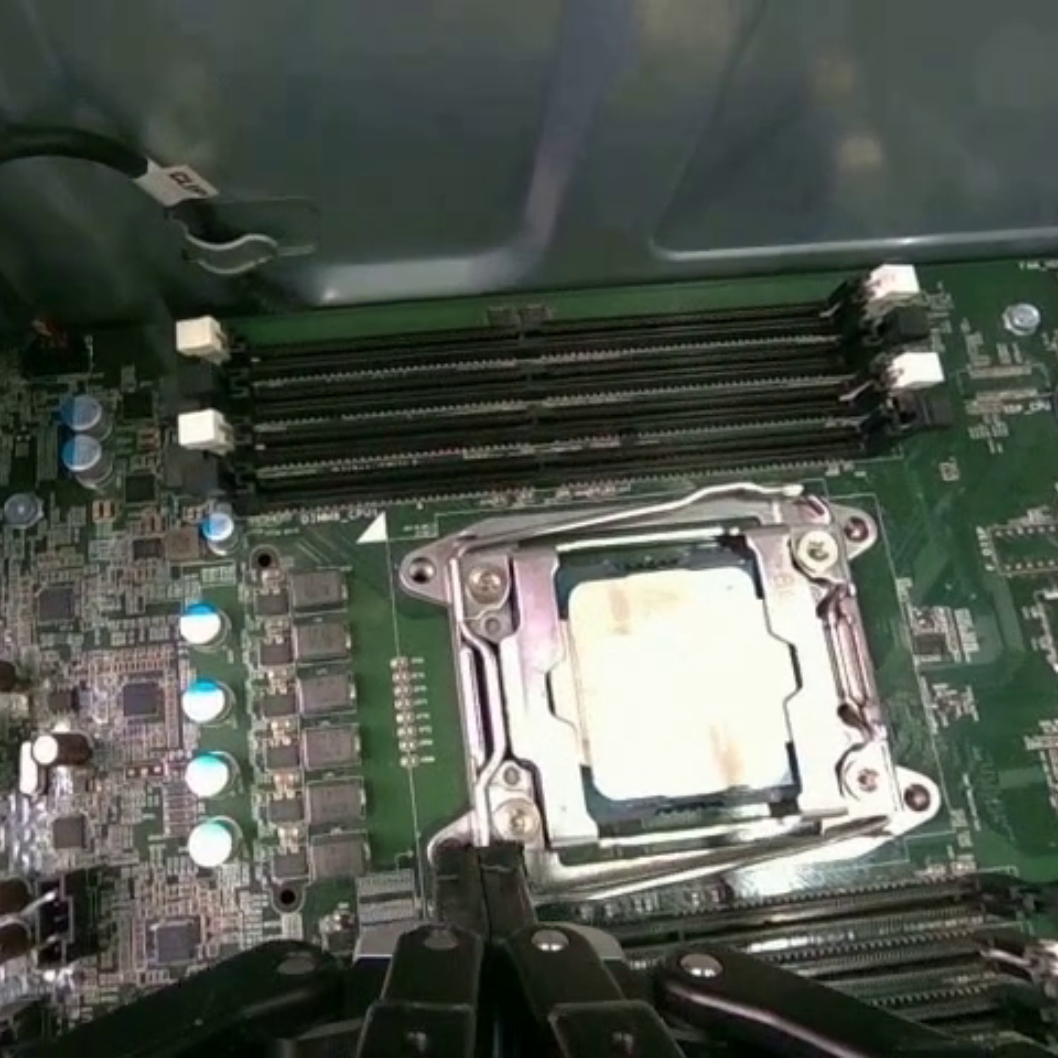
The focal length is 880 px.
Which direction, left or right as seen in the image, should the cpu be nudged to get it farther from the metal load bracket? Format: JSON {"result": "right"}
Would sliding the cpu a little rightward in the image bring it nearer to the metal load bracket? Format: JSON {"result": "no"}
